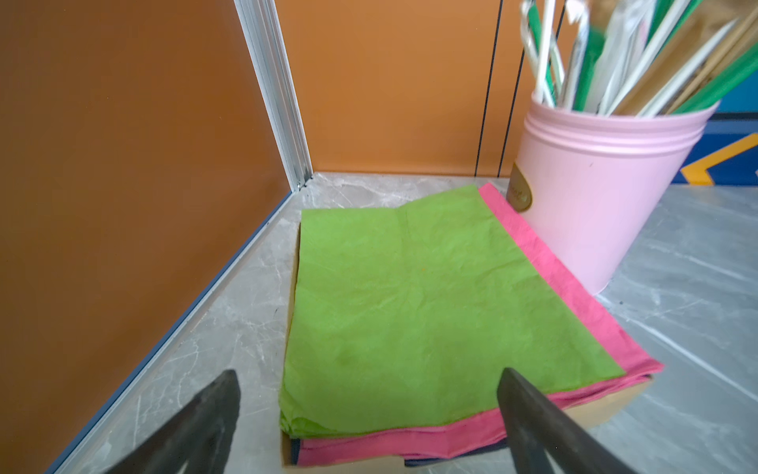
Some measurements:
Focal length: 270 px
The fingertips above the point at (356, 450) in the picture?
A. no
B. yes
B
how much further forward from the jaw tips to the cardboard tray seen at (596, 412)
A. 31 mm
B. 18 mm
A
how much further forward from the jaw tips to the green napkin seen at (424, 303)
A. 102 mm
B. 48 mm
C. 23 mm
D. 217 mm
A
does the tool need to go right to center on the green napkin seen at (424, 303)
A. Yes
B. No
A
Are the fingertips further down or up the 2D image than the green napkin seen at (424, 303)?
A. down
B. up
A
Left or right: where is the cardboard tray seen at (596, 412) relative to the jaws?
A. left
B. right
B
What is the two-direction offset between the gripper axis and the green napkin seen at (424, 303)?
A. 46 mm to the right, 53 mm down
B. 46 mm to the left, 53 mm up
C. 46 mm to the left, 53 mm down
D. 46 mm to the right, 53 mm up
A
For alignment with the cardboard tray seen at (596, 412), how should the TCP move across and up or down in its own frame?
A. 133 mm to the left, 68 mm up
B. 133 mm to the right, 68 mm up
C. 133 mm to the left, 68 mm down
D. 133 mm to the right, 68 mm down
D
